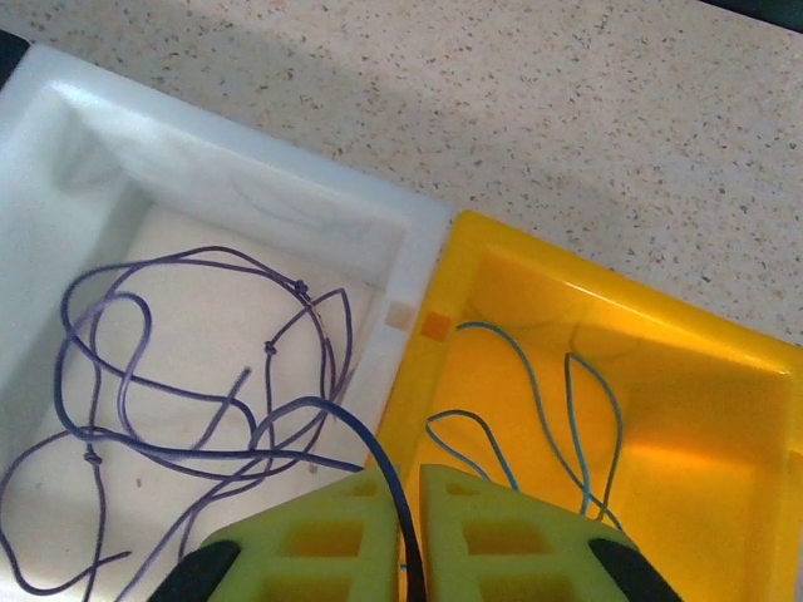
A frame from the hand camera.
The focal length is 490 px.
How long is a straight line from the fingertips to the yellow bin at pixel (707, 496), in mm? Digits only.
121
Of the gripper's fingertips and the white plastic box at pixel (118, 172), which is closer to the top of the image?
the white plastic box at pixel (118, 172)
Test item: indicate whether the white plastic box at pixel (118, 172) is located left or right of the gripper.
left
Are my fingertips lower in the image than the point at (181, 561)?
no
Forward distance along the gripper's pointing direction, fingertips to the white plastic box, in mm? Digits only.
100
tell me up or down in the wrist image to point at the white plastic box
up
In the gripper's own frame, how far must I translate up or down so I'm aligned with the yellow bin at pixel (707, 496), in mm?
down: 54
